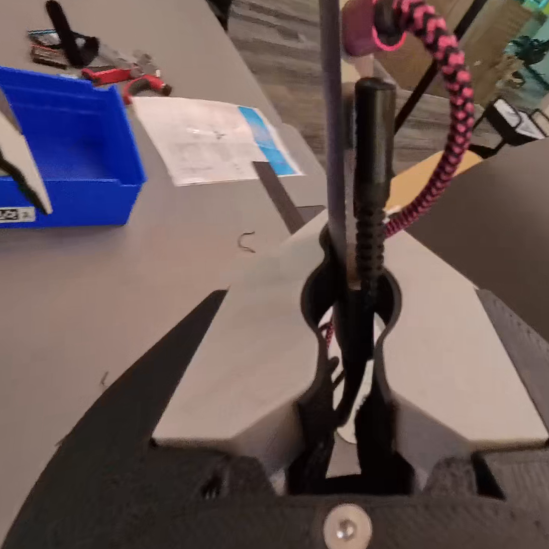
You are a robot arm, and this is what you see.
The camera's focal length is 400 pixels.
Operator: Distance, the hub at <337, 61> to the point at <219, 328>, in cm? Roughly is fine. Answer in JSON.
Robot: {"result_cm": 6}
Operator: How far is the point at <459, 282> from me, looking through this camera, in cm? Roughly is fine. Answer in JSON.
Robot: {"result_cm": 9}
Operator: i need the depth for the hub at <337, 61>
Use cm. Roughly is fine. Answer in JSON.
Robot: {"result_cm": 8}
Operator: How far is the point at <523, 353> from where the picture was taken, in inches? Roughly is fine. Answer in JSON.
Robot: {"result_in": 3}
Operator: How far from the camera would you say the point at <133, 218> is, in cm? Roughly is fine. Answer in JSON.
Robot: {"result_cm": 67}
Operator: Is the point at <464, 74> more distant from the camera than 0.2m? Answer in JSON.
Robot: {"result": false}
